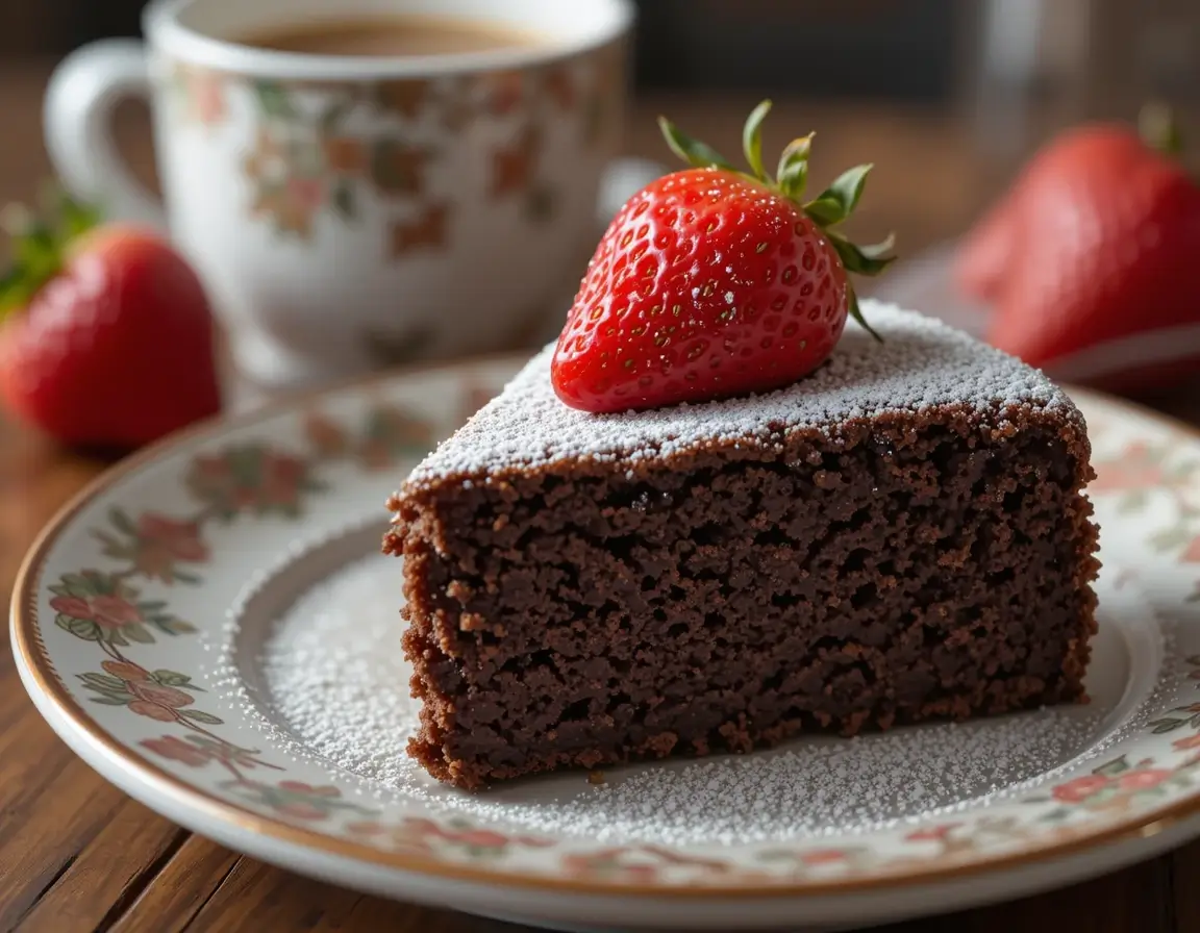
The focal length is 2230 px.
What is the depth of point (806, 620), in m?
0.302
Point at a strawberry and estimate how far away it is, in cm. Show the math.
Position in the image: (715, 283)
Opposite edges: (555, 392), (868, 171)
Apparent size = √((868 − 555)² + (392 − 171)²) = 383 px
True size ≈ 5.1 cm
Distance from the camera = focal length × true size / apparent size = 2230 × 5.1 / 383 = 29.7 cm
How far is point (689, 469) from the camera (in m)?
0.288
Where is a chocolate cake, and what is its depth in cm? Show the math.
Position in the image: (750, 561)
Opposite edges: (409, 619), (1086, 504)
Apparent size = √((1086 − 409)² + (619 − 504)²) = 687 px
True size ≈ 9.2 cm
Distance from the camera = focal length × true size / apparent size = 2230 × 9.2 / 687 = 29.9 cm
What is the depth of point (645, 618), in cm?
29.7
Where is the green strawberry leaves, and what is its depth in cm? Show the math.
Position in the image: (794, 190)
Opposite edges: (659, 118), (892, 261)
Apparent size = √((892 − 659)² + (261 − 118)²) = 273 px
True size ≈ 3.8 cm
Distance from the camera = focal length × true size / apparent size = 2230 × 3.8 / 273 = 31.0 cm
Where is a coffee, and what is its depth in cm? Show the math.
Position in the image: (392, 38)
Opposite edges: (235, 40), (540, 38)
Apparent size = √((540 − 235)² + (40 − 38)²) = 305 px
True size ≈ 5.8 cm
Distance from the camera = focal length × true size / apparent size = 2230 × 5.8 / 305 = 42.4 cm
